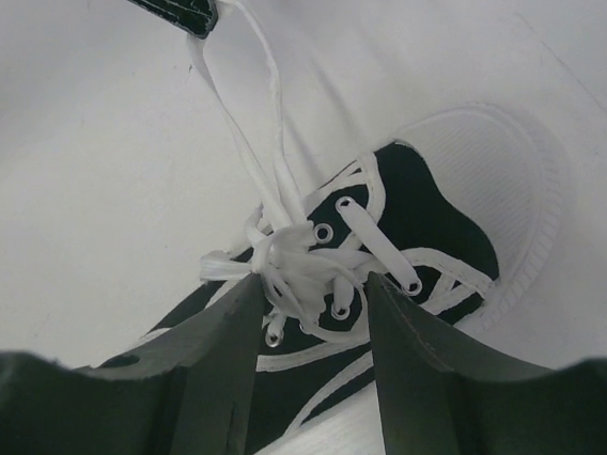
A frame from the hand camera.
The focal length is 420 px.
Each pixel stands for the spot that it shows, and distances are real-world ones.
> Give me the direct distance from the point at (230, 189) to the point at (218, 96).
Approx. 6.3 cm
> Give me the direct distance from the point at (598, 222) to the point at (14, 181).
Approx. 39.2 cm
> Give me the direct distance from the point at (88, 249) to the point at (438, 99).
Approx. 24.6 cm
